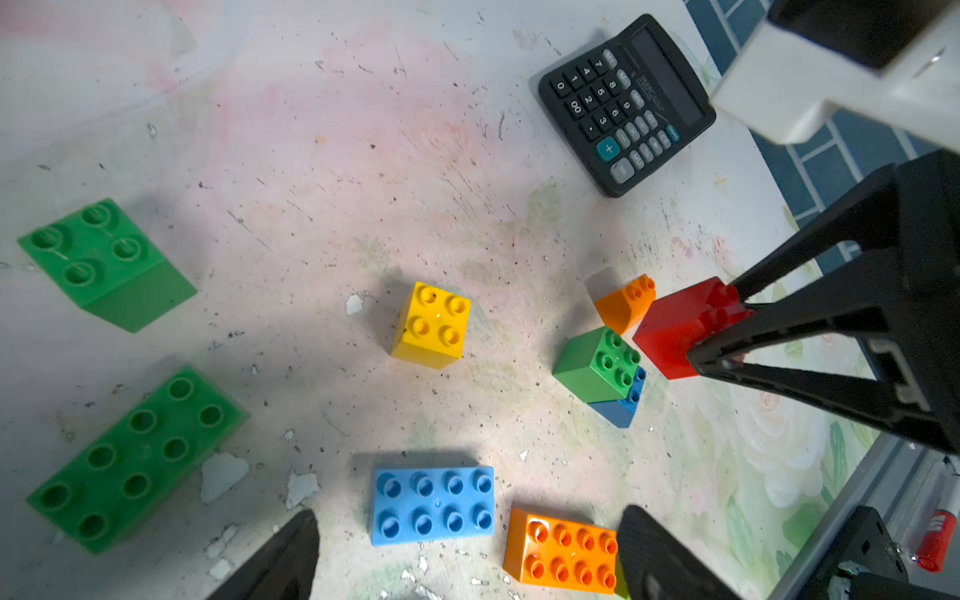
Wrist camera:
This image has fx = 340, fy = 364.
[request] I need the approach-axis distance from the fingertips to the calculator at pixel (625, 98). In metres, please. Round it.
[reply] Around 0.30 metres to go.
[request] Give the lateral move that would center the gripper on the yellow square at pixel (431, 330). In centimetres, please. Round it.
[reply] That's 2 centimetres left.
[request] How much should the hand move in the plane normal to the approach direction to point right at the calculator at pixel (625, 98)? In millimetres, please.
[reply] Go 142 millimetres right and 120 millimetres up.
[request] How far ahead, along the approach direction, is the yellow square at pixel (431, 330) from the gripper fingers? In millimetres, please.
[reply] About 85 millimetres.
